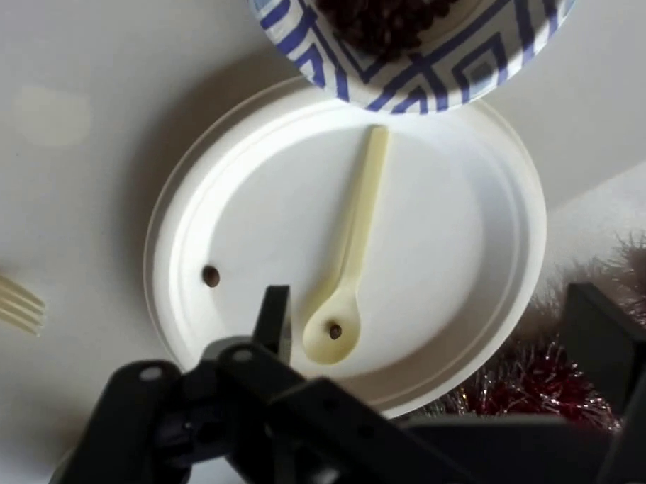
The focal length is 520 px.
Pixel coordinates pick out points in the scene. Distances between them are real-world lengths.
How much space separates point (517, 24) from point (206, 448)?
0.686 feet

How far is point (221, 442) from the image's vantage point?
0.12m

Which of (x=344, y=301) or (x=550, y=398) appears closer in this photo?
(x=344, y=301)

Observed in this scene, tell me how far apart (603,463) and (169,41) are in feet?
0.74

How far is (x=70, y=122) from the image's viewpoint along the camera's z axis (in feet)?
0.79

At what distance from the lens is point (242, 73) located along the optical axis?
0.24m

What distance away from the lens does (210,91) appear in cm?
24.6

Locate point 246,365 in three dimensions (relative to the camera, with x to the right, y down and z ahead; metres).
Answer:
(-0.017, 0.027, 0.113)

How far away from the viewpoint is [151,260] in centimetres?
26.0

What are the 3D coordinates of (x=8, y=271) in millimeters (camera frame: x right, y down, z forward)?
(-160, 15, 268)

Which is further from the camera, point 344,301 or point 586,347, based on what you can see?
point 344,301

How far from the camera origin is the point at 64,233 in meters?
0.26

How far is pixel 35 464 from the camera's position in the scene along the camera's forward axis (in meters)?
0.33

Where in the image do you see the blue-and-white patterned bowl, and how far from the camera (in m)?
[441,77], 0.227 m

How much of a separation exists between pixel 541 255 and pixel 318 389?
0.24 metres

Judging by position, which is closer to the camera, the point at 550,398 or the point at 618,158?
the point at 618,158

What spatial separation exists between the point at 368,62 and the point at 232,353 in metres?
0.16

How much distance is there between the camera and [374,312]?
1.059ft

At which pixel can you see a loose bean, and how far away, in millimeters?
(210, 275), 287 millimeters

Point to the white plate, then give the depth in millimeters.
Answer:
(441,198), 293 millimeters

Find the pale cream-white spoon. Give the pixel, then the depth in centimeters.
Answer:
[362,223], 28.9 centimeters
